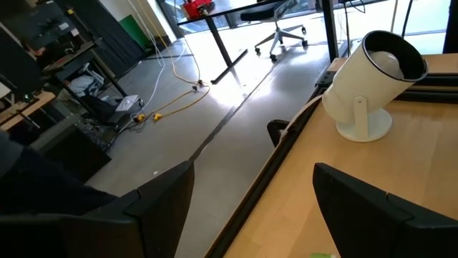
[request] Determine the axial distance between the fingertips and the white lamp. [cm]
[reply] 27.3
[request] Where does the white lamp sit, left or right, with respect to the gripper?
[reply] right
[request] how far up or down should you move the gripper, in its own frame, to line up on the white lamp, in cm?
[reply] 0.3 up
